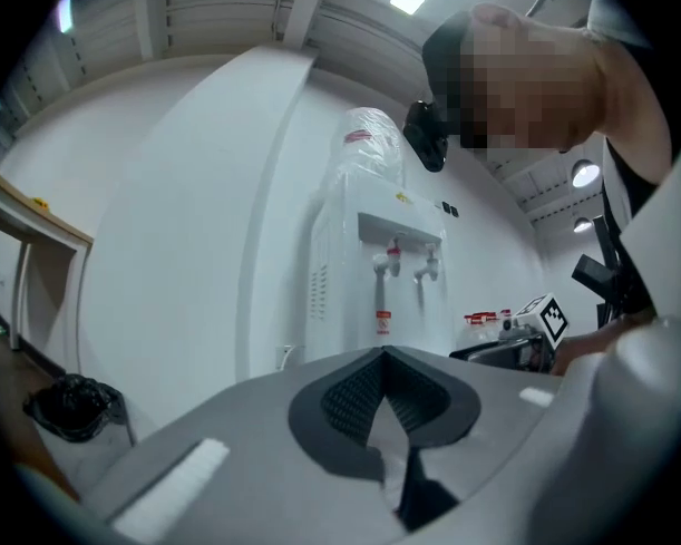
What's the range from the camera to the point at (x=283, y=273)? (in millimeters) 670 mm
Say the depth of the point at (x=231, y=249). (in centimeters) 37.5 cm
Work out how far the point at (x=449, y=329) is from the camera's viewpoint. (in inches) 14.1 in
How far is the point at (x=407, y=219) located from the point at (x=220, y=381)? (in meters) 0.588 m
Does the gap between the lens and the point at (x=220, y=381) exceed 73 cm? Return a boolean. false
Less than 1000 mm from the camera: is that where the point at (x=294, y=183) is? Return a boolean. true
